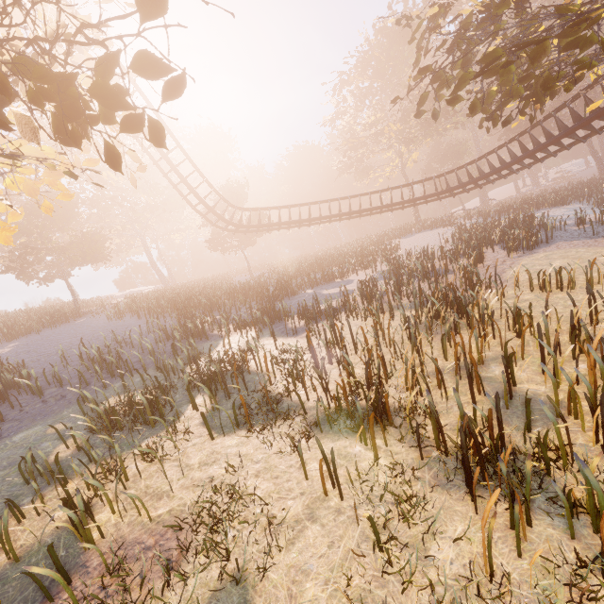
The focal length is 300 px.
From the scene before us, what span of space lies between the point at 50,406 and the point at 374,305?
13.1 m

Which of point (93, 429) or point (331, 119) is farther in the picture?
point (331, 119)

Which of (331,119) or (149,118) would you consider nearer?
(149,118)

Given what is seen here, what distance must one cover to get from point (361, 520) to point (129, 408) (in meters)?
7.68

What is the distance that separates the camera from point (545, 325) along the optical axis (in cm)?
707

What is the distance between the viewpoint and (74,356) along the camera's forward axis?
50.6ft

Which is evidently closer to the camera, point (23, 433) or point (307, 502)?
point (307, 502)

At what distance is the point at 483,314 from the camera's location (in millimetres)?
8367

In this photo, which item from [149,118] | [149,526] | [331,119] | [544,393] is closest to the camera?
[149,118]

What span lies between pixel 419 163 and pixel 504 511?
7149 cm

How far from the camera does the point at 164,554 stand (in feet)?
15.4

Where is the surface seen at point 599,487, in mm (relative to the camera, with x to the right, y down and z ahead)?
(3283, 2045, 3330)

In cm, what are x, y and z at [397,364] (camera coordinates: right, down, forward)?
(271, 177, 853)

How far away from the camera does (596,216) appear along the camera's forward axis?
2050 centimetres

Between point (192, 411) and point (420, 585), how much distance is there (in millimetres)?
6857

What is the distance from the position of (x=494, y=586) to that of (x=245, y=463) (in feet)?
14.4

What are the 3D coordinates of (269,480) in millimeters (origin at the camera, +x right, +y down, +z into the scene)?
(-610, 3352, 5660)

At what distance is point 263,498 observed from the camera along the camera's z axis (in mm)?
5301

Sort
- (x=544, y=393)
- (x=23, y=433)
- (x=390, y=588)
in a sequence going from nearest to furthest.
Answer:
(x=390, y=588), (x=544, y=393), (x=23, y=433)

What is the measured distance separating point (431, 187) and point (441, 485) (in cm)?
5709

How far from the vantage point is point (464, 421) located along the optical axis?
442cm

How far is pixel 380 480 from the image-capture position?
5082 mm

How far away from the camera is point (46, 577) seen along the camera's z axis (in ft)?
15.5
